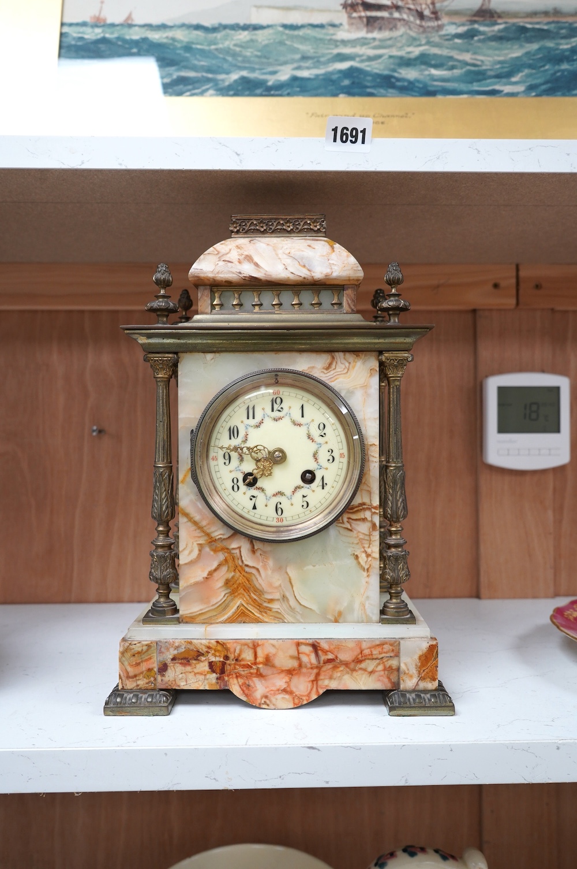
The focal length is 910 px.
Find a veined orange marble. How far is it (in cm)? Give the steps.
Pixel: (282, 667)
Opposite edges: (123, 667), (435, 667)
Span in the image = 435 - 123 = 312 px
True span ≈ 24.7 cm
Depth = focal length * true span / span in the image = 910 * 24.7 / 312 = 72.0 cm
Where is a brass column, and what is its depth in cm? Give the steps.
Pixel: (392, 460)
Opposite edges: (392, 262), (394, 622)
Span in the image = sqrt((394 - 392)^2 + (622 - 262)^2) = 360 px
True span ≈ 29.3 cm
Depth = focal length * true span / span in the image = 910 * 29.3 / 360 = 74.1 cm
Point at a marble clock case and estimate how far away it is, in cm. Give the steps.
Pixel: (244, 577)
Opposite edges: (272, 706), (278, 219)
Span in the image = sqrt((278 - 272)^2 + (706 - 219)^2) = 487 px
True span ≈ 39.5 cm
Depth = focal length * true span / span in the image = 910 * 39.5 / 487 = 73.8 cm
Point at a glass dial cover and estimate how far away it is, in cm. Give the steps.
Pixel: (277, 455)
Opposite edges: (191, 453), (363, 455)
Span in the image = sqrt((363 - 191)^2 + (455 - 453)^2) = 172 px
True span ≈ 13.9 cm
Depth = focal length * true span / span in the image = 910 * 13.9 / 172 = 73.5 cm
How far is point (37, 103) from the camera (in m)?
0.903
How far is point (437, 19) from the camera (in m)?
0.941
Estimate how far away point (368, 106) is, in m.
0.924
